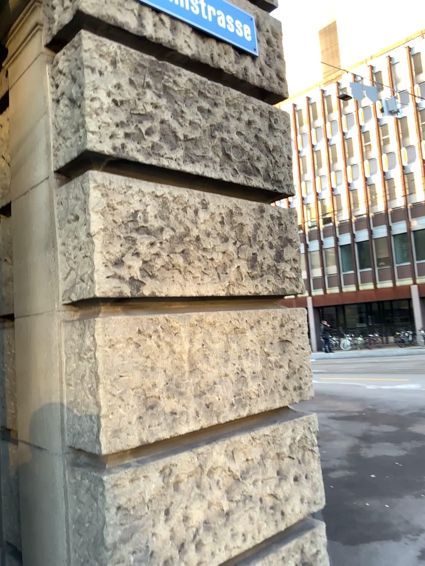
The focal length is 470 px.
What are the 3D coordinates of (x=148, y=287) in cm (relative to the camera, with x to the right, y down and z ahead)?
(-23, 4, 171)

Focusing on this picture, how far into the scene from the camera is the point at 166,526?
1627 mm

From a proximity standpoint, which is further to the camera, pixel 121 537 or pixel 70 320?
pixel 70 320

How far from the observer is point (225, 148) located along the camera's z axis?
82.1 inches

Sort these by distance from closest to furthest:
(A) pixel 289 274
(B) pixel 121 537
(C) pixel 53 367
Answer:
(B) pixel 121 537
(C) pixel 53 367
(A) pixel 289 274

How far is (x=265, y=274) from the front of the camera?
215 cm

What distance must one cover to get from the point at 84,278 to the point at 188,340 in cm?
47

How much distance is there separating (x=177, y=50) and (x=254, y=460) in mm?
1741

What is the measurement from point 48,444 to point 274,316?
42.5 inches

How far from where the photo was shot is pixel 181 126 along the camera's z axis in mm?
1929

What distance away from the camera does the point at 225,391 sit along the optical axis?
190cm

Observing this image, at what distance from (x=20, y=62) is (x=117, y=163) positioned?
752 mm

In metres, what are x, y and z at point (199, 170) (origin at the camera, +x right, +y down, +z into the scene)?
(-0.05, -0.44, 1.95)

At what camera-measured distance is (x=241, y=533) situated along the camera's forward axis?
72.8 inches

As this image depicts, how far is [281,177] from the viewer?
2.31 meters

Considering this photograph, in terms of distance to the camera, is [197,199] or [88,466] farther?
[197,199]

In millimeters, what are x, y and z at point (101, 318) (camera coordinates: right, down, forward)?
(-381, 144, 1625)

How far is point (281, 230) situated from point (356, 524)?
9.19 feet

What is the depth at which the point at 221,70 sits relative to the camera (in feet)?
6.98

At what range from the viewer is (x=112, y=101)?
172 cm

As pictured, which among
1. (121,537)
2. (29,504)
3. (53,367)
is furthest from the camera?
(29,504)

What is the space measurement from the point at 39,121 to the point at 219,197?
2.56ft

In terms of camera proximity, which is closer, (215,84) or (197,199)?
(197,199)
